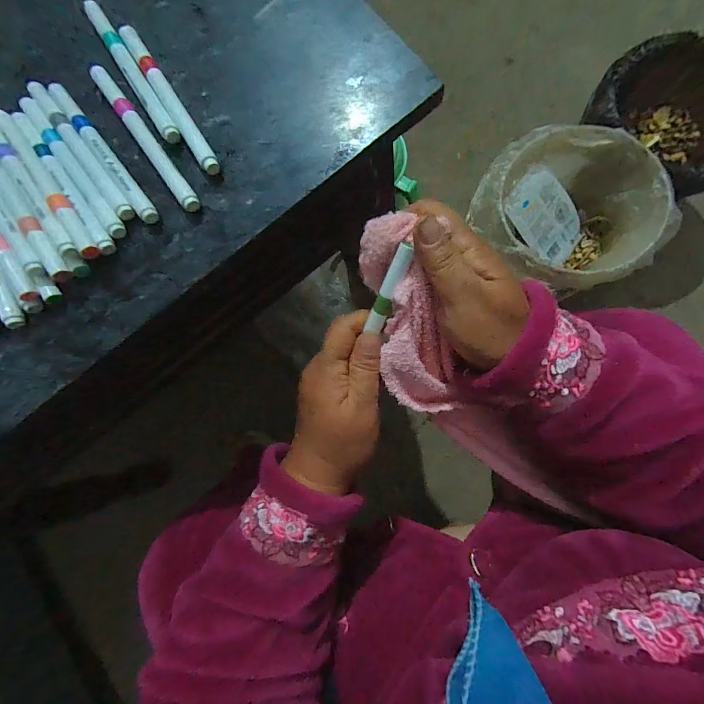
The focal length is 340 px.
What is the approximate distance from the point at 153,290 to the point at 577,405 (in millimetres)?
286

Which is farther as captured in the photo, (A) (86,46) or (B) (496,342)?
(A) (86,46)

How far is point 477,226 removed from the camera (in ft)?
1.985

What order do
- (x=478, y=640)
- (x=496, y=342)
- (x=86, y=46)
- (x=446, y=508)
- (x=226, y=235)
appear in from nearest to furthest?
(x=478, y=640) → (x=496, y=342) → (x=226, y=235) → (x=86, y=46) → (x=446, y=508)

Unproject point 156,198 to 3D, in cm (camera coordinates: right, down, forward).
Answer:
(-13.7, -10.7, 23.7)

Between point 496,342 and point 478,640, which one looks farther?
point 496,342

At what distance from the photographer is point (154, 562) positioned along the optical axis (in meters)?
0.335

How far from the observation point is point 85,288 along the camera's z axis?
0.237m

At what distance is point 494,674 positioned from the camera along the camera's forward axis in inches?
4.76

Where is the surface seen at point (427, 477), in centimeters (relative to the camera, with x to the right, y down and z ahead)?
(17.0, 28.2, 76.3)

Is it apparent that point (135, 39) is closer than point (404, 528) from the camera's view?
Yes

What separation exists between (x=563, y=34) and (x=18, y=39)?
3.770 feet

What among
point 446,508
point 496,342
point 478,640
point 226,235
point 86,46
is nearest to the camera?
point 478,640

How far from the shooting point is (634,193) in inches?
22.56

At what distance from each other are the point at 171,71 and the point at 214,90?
3.4 cm

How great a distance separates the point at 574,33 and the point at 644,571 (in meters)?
1.228

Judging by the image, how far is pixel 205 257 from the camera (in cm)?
23.5

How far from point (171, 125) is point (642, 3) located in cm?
124.3

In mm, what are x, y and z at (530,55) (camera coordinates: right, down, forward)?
(459, -759, 872)

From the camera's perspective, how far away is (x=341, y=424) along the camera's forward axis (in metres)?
0.228

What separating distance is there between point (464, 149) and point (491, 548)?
0.905m

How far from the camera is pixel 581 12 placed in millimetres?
860

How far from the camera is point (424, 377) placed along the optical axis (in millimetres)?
234
